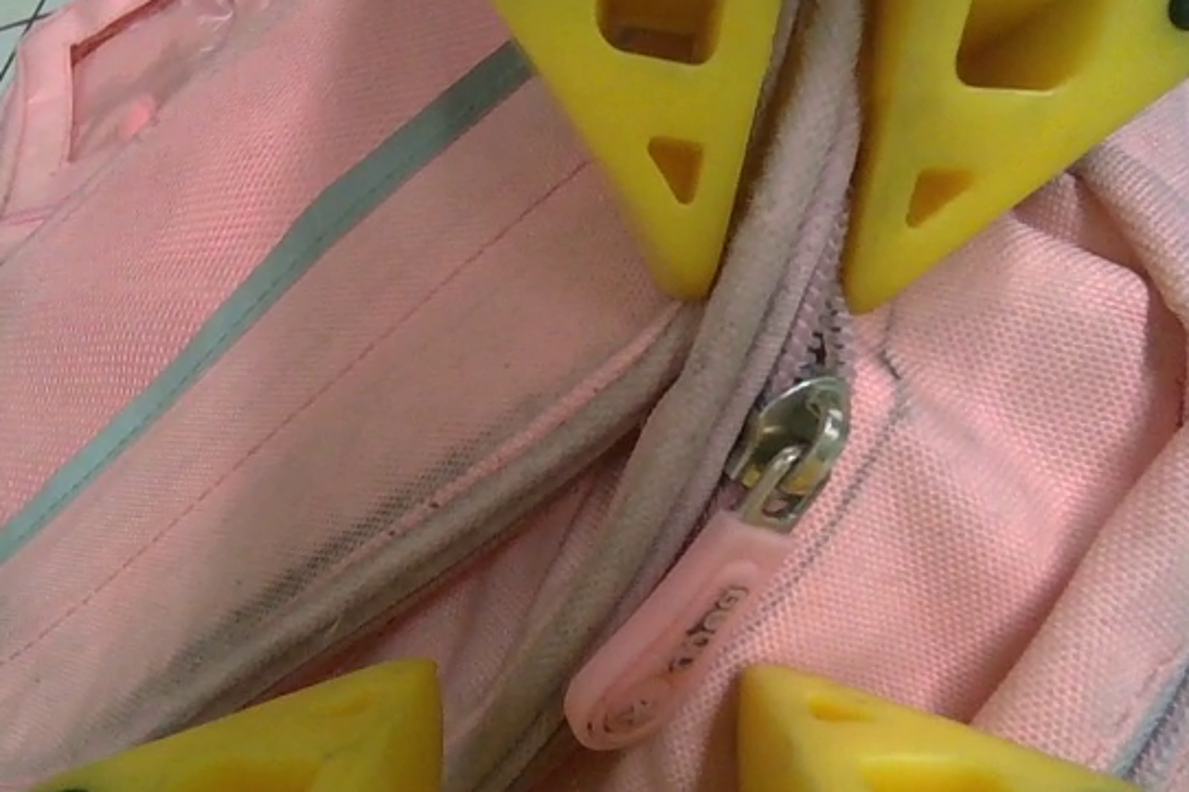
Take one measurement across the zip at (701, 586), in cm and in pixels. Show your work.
Real span ≈ 4.5 cm
Opposite edges: (594, 746), (841, 380)
Span in pixels = √((841 - 594)² + (746 - 380)²) = 442 px
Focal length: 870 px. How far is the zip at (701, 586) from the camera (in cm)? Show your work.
Depth = focal length × real span / span in pixels = 870 × 4.5 / 442 = 8.9 cm
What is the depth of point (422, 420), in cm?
11.1
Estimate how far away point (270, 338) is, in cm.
14.5
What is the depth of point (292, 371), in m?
0.138
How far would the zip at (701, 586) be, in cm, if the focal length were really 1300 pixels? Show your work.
Depth = focal length × real span / span in pixels = 1300 × 4.5 / 442 = 13.2 cm
